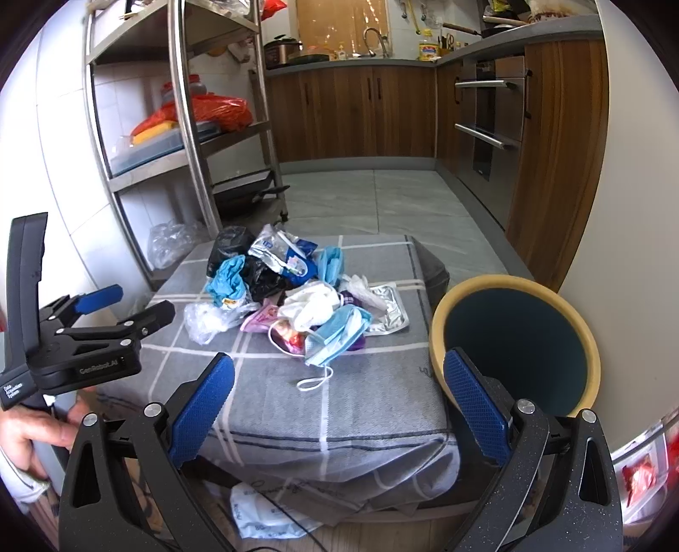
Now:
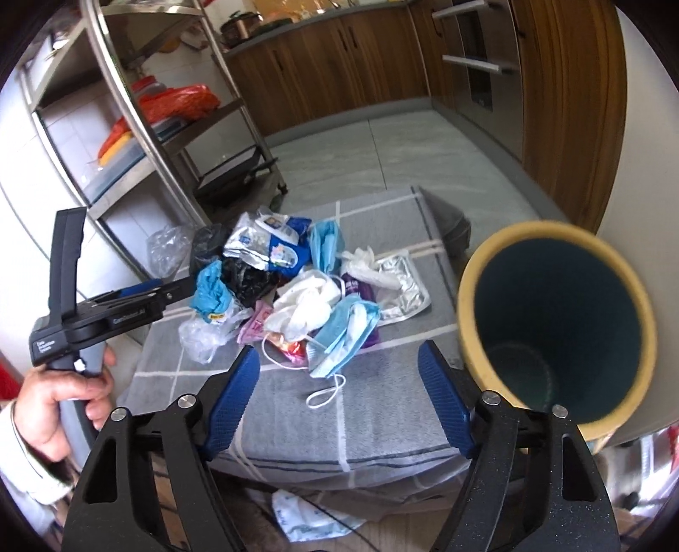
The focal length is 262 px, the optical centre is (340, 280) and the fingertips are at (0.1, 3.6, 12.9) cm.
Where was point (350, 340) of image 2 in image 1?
[346, 336]
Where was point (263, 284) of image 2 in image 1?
[273, 286]
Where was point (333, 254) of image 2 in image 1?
[336, 273]
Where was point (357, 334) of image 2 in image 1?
[352, 331]
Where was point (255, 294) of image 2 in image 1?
[264, 292]
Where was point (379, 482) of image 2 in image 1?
[347, 472]
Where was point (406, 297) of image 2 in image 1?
[390, 317]
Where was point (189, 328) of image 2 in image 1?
[196, 309]
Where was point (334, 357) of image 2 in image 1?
[330, 348]
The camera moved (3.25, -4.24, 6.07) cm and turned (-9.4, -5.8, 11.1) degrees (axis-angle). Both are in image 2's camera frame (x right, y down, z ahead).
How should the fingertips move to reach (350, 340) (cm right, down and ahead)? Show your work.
Same point in image 1: (346, 336)
Lens distortion: small
Corrected for the turn = (346, 336) rotated by (9.4, 5.8, -11.1) degrees = (379, 288)
Disparity in y = 288 - 340 = -52 px
Pixels from centre = 288 - 280 = 8 px
Depth = (focal length · move down - pixels from centre · move ahead) / disparity = (262 · (-4.24) - 8 · 6.07) / (-52) = (-1110.88 - 48.56) / (-52) = -1159.44 / (-52) = 22.3 cm
Right of the camera = (x - centre x) · depth / focal length = (350 - 340) · 22.3 / 262 = 0.9 cm
Down from the camera = (y - centre y) · depth / focal length = (340 - 280) · 22.3 / 262 = 5.1 cm
From the fingertips = (right, down, depth) - fingertips = (0.9, 5.1, 22.3) - (0.1, 3.6, 12.9) = (0.8, 1.5, 9.4) cm
Between the fingers? no
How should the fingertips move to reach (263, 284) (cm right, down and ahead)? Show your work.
Same point in image 1: (273, 286)
Lens distortion: small
Corrected for the turn = (273, 286) rotated by (9.4, 5.8, -11.1) degrees = (298, 253)
Disparity in x = 298 - 263 = 35 px
Pixels from centre = 298 - 340 = -42 px
Depth = (focal length · move right - pixels from centre · move ahead) / disparity = (262 · 3.25 - (-42) · 6.07) / 35 = (851.5 - (-254.94)) / 35 = 1106.44 / 35 = 31.6 cm
Right of the camera ≈ -9.6 cm
Down from the camera ≈ 0.5 cm
From the fingertips = (right, down, depth) - fingertips = (-9.6, 0.5, 31.6) - (0.1, 3.6, 12.9) = (-9.7, -3.1, 18.7) cm
Between the fingers? no
